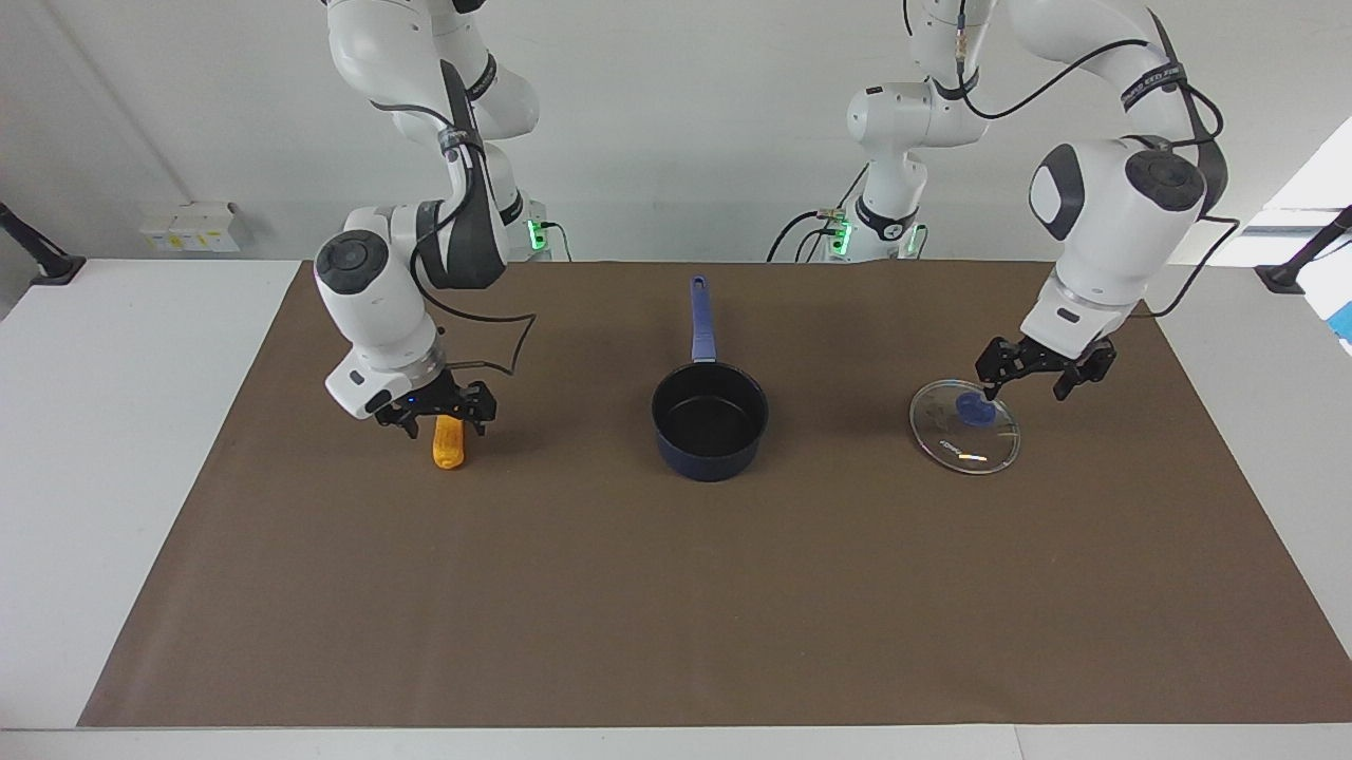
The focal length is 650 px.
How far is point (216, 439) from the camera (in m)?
1.00
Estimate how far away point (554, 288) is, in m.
1.21
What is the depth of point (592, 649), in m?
0.83
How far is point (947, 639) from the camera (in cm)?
83.9
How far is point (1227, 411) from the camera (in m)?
1.06
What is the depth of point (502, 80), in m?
1.08
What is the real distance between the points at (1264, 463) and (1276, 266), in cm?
47.8
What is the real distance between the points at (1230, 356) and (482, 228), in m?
1.26
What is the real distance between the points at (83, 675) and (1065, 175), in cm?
128.5
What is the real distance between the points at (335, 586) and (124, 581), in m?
0.28
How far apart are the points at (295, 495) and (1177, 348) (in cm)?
146.5
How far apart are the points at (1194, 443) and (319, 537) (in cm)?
132.8
